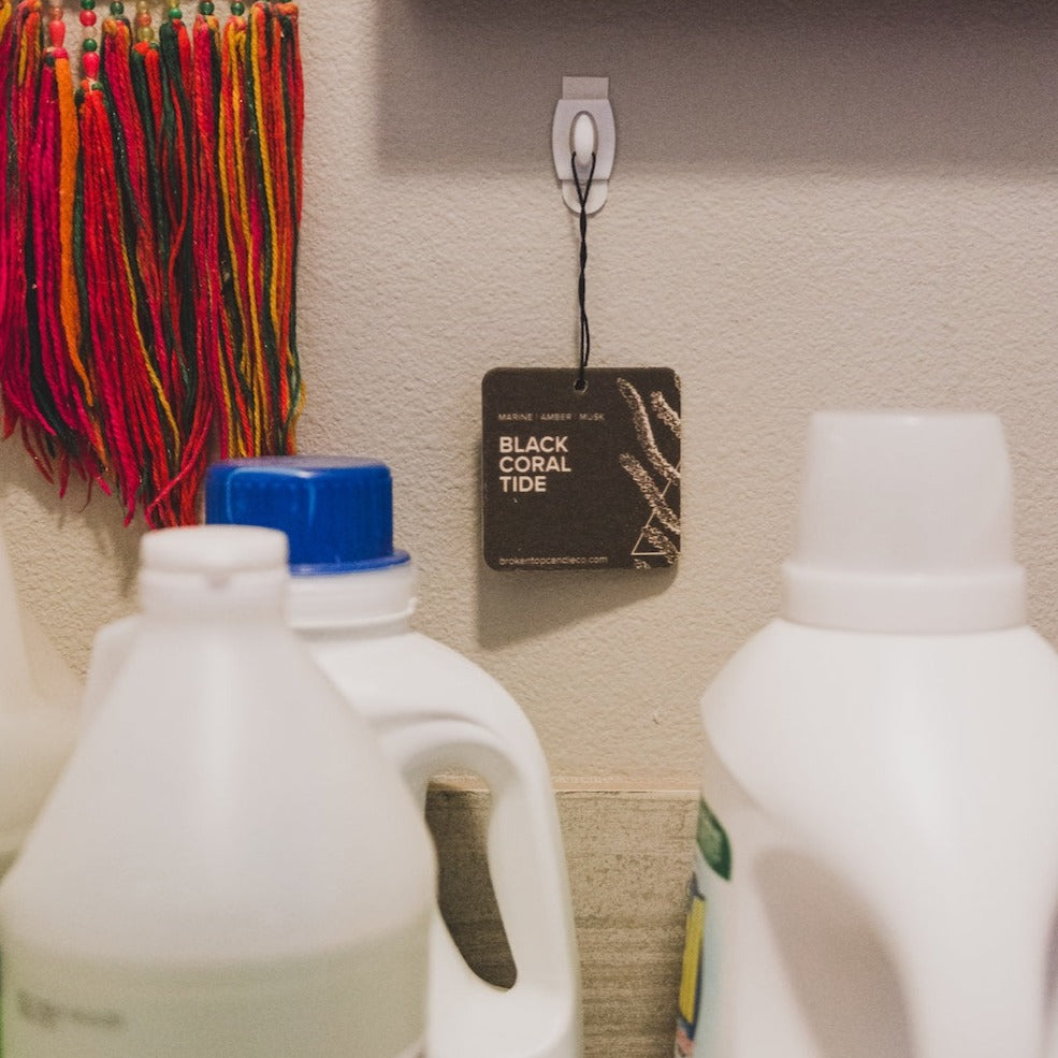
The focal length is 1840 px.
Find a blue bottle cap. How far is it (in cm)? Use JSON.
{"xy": [310, 509], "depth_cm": 54.0}
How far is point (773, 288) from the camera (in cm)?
64.1
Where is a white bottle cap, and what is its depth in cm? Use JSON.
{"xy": [906, 526], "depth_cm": 51.7}
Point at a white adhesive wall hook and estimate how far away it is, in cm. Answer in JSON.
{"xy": [584, 139], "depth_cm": 62.5}
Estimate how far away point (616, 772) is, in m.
0.656
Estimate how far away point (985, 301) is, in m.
0.646
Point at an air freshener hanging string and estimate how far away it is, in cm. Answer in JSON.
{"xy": [582, 271], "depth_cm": 63.2}
